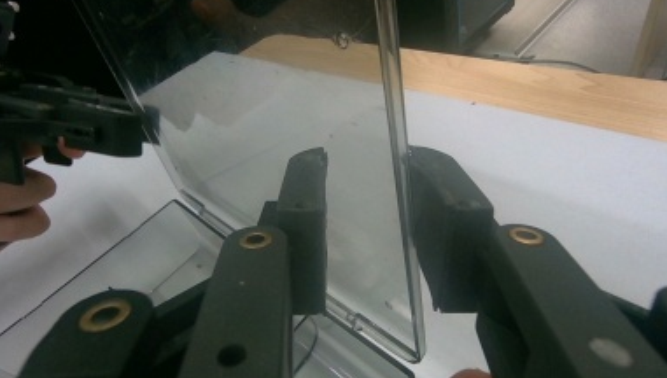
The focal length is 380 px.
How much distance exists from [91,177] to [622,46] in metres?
1.765

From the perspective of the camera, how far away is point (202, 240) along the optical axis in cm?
26.4

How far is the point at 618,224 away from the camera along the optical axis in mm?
196

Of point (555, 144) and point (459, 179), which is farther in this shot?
point (555, 144)

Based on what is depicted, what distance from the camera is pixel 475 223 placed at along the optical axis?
3.00 inches

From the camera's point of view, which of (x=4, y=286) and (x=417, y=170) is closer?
(x=417, y=170)

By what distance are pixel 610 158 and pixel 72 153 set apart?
31.9 centimetres

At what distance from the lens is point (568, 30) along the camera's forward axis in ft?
5.193

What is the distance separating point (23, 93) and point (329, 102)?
0.225m

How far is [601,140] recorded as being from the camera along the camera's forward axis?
0.786 feet

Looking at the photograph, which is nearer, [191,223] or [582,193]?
[582,193]

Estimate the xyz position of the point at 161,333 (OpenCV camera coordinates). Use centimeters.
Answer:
(-2.8, 2.3, 6.2)

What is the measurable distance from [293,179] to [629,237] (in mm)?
191

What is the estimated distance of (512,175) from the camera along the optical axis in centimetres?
23.9

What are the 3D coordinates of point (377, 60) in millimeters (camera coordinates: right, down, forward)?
(9, -26, 75)

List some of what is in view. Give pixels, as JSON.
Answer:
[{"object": "lid", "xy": [259, 123]}]

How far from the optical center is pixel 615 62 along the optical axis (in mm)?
1347

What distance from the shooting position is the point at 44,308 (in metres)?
0.203
